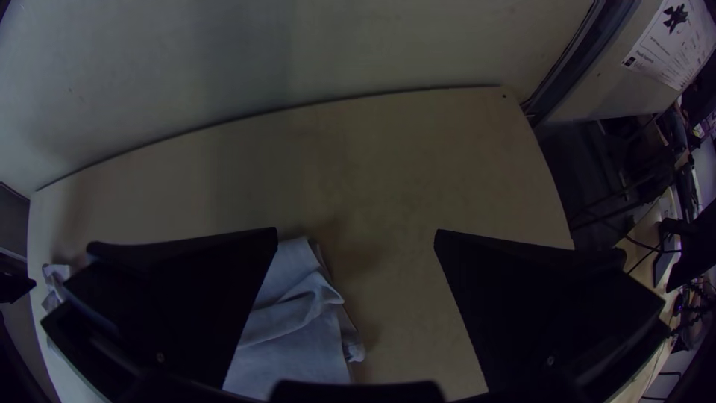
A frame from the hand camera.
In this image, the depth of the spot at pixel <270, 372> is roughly 19 centimeters.
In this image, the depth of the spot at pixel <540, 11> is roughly 22 centimeters.
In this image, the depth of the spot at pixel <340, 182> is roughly 27 centimeters.
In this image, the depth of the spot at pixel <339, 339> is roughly 19 centimeters.
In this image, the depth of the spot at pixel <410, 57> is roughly 28 centimeters.
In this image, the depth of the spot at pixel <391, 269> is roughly 24 centimeters.
